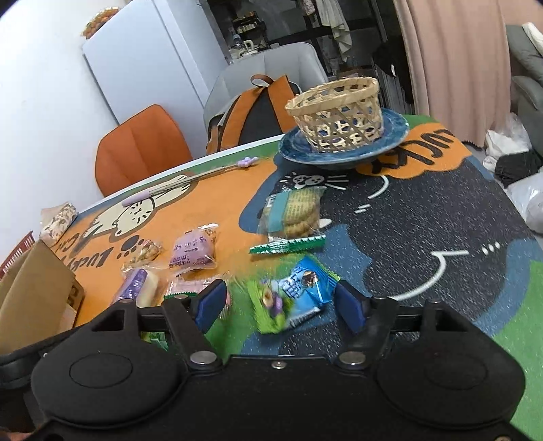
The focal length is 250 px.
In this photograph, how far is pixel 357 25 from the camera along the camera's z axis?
7.002ft

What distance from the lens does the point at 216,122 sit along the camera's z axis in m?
0.764

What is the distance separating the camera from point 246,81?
2.428 feet

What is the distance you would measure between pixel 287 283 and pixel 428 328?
98 mm

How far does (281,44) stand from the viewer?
96.70 inches

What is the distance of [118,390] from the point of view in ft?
0.123

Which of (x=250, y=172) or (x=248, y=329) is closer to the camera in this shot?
(x=248, y=329)

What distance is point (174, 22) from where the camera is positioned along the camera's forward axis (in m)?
0.720

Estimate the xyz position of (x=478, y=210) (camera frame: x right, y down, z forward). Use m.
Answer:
(0.167, -0.011, 0.163)

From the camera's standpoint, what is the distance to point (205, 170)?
0.416 meters

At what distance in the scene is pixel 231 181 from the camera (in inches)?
13.59

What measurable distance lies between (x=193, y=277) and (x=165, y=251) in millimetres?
77

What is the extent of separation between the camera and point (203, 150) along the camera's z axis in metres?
1.093

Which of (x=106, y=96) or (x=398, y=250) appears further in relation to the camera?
(x=106, y=96)

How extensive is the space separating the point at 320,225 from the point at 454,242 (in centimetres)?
11.3

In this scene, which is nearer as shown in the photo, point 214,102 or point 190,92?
point 214,102

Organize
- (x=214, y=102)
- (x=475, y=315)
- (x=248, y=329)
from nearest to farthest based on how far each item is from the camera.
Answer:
1. (x=475, y=315)
2. (x=248, y=329)
3. (x=214, y=102)

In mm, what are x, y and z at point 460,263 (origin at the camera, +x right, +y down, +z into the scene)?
(125, 27, 139)

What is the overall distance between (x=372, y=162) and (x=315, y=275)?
0.165m

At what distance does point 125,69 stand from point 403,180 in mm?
1221

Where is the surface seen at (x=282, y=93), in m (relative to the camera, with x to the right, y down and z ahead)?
(0.012, -0.346, 0.614)

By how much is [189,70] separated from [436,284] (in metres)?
1.097

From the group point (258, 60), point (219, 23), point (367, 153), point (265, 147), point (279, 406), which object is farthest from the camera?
point (219, 23)
